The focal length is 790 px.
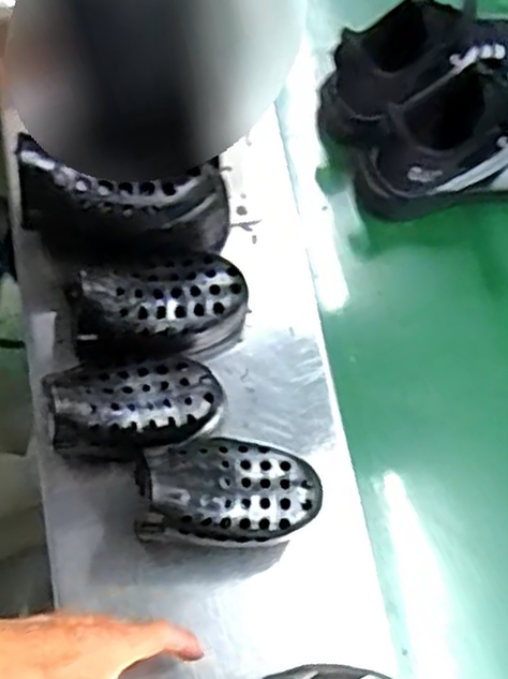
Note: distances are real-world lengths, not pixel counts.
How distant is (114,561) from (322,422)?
0.193 metres

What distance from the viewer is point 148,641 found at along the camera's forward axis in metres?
0.454

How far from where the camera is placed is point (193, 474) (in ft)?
1.661

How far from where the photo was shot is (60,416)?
0.551m

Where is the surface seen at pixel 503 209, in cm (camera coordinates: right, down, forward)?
(22.4, -11.2, 74.0)

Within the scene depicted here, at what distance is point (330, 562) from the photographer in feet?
1.893

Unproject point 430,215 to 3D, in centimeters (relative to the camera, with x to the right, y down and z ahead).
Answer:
(15.8, -10.7, 73.9)

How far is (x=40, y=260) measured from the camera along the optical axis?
659 mm

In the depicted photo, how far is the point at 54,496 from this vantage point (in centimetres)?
59.3

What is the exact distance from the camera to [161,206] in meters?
0.633

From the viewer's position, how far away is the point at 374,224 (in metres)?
0.737

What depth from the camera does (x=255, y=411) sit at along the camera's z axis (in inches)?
24.90

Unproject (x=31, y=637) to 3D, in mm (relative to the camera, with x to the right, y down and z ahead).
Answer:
(-119, 158, 404)

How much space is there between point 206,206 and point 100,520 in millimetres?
258

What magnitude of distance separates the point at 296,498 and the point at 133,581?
0.498 ft

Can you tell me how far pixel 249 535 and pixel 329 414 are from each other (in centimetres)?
15.3

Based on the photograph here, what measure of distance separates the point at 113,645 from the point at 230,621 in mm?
145

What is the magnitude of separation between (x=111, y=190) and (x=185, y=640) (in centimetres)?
33.5
